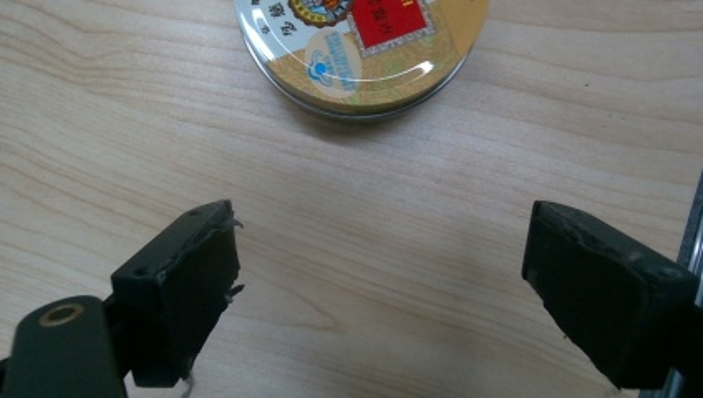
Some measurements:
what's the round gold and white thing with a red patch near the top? a round tin
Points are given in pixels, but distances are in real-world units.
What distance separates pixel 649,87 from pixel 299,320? Approximately 13.9 centimetres
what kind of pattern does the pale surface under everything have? wood grain
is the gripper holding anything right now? no, its jaws are open with nothing between them.
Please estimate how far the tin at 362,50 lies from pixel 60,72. Approximately 10.0 centimetres
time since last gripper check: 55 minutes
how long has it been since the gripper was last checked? it's been 55 minutes since the last gripper check.
